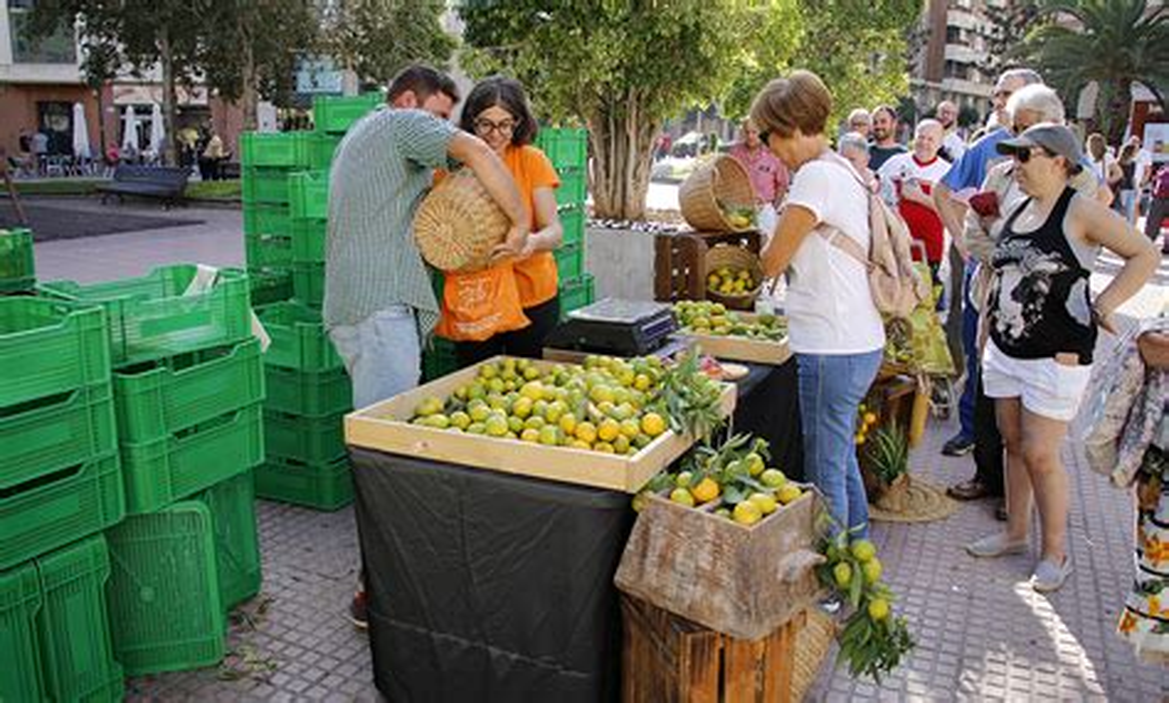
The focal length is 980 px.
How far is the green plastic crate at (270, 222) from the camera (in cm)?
527.0
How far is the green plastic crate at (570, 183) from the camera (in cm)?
625.8
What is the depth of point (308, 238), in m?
4.785
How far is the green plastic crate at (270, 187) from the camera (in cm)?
521.5
